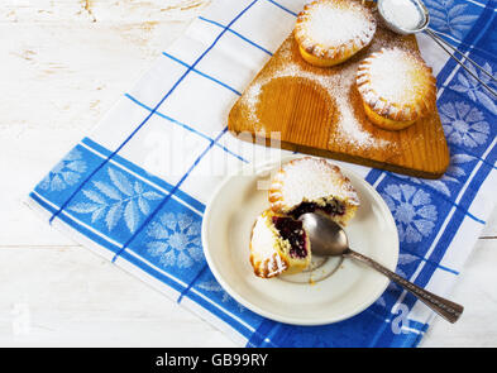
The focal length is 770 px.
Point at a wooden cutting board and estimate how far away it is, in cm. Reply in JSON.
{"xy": [334, 114], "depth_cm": 70.4}
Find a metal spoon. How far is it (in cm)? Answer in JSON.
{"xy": [339, 247], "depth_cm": 61.2}
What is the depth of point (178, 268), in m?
0.63
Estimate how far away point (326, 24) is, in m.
0.72
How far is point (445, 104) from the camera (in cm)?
72.5
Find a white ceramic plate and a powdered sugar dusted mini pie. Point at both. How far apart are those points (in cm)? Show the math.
White ceramic plate: pixel (296, 290), depth ≈ 60.8 cm
Powdered sugar dusted mini pie: pixel (312, 190), depth ≈ 62.4 cm
Gap across the image ≈ 8.0 cm
Depth gap = 62.4 - 60.8 = 1.6 cm
Distance = sqrt(gap across the image^2 + depth gap^2) = sqrt(8.0^2 + 1.6^2) = 8.2 cm
